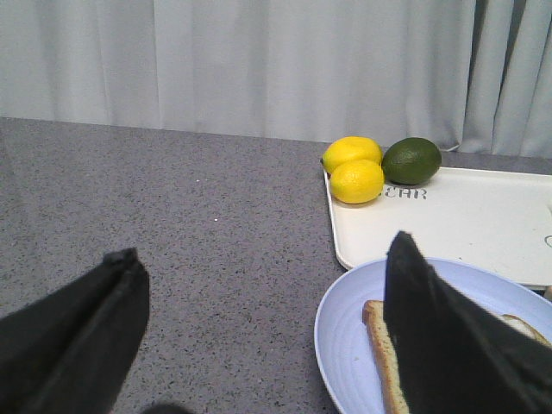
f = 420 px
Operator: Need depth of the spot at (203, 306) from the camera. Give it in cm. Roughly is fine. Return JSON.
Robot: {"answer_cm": 38}
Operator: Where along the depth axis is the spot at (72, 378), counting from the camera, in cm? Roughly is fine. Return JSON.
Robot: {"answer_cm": 7}
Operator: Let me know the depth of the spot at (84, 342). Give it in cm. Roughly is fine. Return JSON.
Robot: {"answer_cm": 7}
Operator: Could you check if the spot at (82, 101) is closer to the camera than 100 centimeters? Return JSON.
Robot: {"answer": true}
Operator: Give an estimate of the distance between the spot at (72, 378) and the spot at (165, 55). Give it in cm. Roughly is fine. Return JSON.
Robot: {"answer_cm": 68}
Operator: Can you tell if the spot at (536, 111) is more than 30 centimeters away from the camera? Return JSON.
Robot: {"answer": true}
